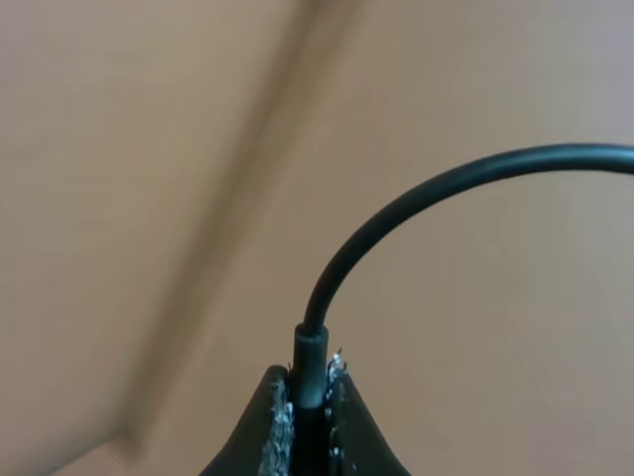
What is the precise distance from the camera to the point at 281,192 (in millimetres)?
465

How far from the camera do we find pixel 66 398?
521 millimetres

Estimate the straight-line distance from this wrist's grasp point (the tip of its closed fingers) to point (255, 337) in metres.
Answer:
0.406

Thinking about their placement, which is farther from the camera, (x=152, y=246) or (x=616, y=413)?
(x=152, y=246)

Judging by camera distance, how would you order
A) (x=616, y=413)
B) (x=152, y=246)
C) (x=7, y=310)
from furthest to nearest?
1. (x=152, y=246)
2. (x=7, y=310)
3. (x=616, y=413)

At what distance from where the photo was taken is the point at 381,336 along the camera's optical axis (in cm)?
41.6

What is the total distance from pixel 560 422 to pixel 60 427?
1.877 ft

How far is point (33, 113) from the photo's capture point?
0.320m

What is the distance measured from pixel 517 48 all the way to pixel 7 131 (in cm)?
40.5

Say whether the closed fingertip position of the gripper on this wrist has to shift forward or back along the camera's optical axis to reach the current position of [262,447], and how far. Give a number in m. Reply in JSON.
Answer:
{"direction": "back", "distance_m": 0.035}

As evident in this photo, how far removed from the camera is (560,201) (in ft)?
1.129

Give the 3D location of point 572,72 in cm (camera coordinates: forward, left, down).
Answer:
(33.6, -20.3, -13.1)

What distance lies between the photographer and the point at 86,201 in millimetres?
395

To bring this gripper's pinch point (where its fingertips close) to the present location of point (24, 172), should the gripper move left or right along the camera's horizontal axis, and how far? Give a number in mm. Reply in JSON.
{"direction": "left", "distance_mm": 232}

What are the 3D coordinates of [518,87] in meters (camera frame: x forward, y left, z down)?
(0.355, -0.168, -0.125)

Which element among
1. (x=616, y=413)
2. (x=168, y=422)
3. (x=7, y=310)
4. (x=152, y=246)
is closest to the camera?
(x=616, y=413)

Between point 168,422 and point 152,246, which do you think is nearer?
point 152,246

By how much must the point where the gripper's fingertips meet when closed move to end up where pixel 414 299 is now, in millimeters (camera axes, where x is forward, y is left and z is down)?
(305, -91, 23)

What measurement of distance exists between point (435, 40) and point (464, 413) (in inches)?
13.25

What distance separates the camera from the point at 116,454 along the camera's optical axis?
2.013 ft

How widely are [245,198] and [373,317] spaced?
196 mm

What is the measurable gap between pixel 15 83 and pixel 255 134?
9.18 inches

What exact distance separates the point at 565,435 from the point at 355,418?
1.209 feet

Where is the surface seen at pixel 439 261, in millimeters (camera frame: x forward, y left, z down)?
(388, -111, 21)

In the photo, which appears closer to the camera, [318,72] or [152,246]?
[318,72]

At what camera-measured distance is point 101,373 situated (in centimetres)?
54.3

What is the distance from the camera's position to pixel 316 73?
44.2cm
